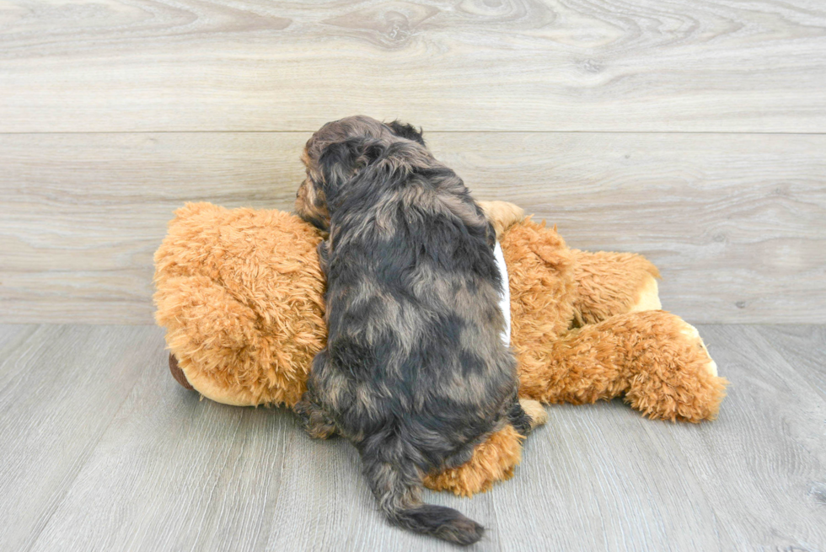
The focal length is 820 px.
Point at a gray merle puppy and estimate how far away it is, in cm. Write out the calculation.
Pixel: (404, 315)
Opposite edges: (373, 120), (441, 538)
Span in pixels = √((441 − 373)² + (538 − 120)²) = 423 px
Actual span ≈ 32.2 cm
Depth = focal length × actual span / span in pixels = 820 × 32.2 / 423 = 62.4 cm
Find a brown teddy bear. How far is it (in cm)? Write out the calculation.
Pixel: (555, 324)
Opposite edges: (158, 294), (715, 366)
Span in pixels = √((715 − 158)² + (366 − 294)²) = 562 px
Actual span ≈ 48.2 cm
Depth = focal length × actual span / span in pixels = 820 × 48.2 / 562 = 70.3 cm
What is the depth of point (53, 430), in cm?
71.3
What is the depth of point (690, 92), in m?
0.80
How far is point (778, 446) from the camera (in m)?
0.69
